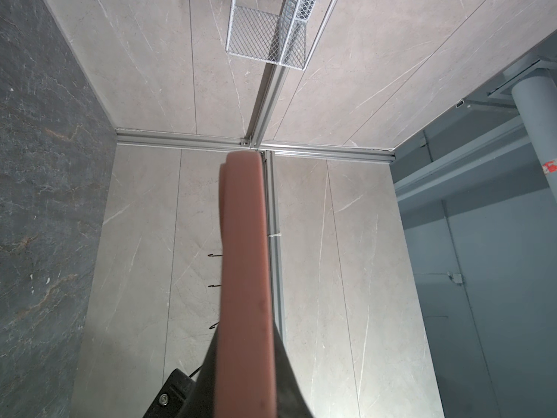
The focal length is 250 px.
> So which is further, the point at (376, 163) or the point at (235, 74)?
the point at (376, 163)
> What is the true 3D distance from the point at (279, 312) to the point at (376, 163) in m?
~0.613 m
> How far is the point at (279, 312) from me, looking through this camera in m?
~0.702 m
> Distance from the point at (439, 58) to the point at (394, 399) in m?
~0.807 m
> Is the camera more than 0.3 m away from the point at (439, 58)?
yes
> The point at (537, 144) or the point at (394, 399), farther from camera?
the point at (537, 144)
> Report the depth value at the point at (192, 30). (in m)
~0.445 m
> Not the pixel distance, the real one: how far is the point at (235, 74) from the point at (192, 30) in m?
~0.132 m
